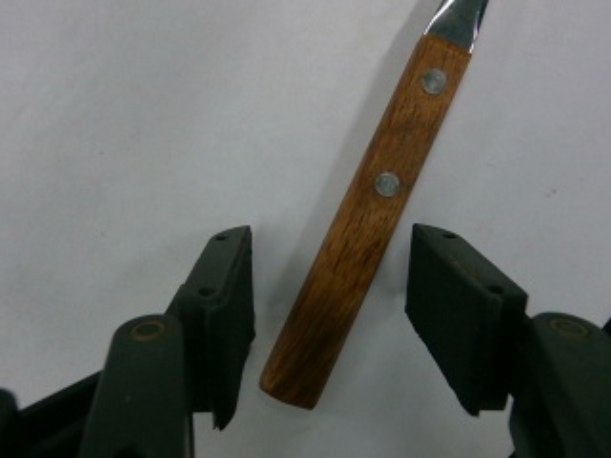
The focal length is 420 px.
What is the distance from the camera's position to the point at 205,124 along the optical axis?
110mm

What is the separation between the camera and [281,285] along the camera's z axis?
4.42 inches

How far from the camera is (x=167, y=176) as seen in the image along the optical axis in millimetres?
110

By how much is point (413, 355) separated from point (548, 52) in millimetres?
91

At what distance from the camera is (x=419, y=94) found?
0.101 meters

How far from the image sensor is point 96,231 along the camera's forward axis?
4.32 inches

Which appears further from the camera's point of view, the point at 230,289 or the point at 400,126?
the point at 400,126

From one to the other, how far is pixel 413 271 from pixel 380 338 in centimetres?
2.3

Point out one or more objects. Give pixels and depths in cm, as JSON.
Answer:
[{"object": "handle", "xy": [359, 224], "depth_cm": 10.3}]

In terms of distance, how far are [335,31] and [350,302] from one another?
7.1 cm

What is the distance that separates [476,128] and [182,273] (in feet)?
0.291

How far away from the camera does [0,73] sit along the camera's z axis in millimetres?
107

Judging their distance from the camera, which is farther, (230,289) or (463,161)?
(463,161)

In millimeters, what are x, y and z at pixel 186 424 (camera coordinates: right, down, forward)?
(-14, 23, 48)

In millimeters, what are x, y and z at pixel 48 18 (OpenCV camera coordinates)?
(-68, -56, 107)

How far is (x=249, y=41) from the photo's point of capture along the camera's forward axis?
0.358ft

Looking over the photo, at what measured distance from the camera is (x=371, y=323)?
11.4 cm
